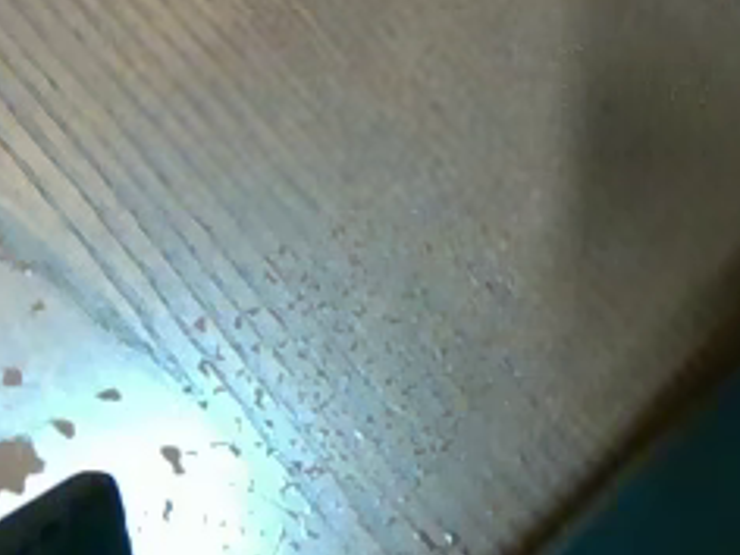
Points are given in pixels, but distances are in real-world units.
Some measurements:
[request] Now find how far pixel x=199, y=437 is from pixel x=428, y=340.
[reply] 64 mm
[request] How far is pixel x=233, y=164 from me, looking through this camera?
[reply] 277 mm
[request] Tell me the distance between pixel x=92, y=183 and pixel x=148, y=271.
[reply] 28 mm
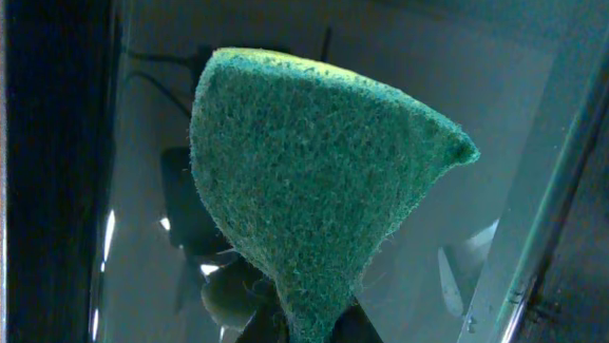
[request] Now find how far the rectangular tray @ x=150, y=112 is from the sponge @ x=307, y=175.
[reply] 62 mm
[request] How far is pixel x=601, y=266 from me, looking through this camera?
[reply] 124 mm
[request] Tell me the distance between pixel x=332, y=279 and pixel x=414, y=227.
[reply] 72 mm
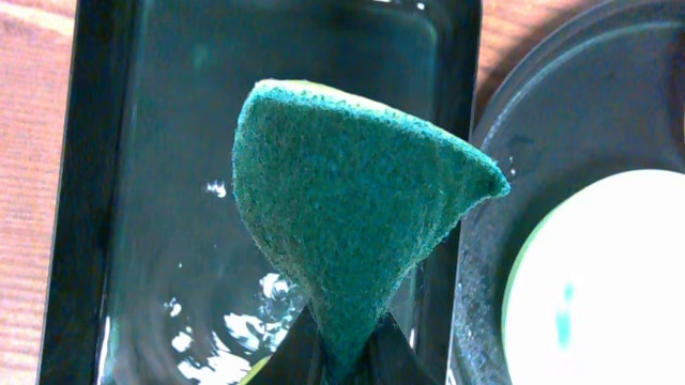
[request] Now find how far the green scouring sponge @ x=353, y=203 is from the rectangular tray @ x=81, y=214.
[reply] 165 mm
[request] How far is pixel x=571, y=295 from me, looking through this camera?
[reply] 215 mm
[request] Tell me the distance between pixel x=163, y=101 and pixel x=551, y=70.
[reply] 236 mm
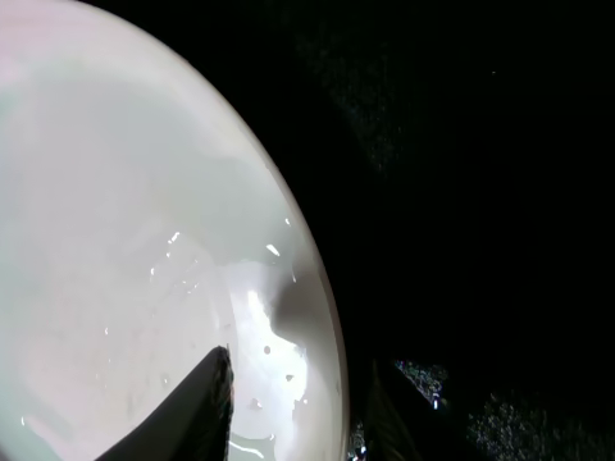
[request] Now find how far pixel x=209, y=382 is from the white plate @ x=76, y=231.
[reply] 76 mm
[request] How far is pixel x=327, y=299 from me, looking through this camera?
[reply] 93 mm
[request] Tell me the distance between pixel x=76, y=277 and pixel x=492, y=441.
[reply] 123 mm
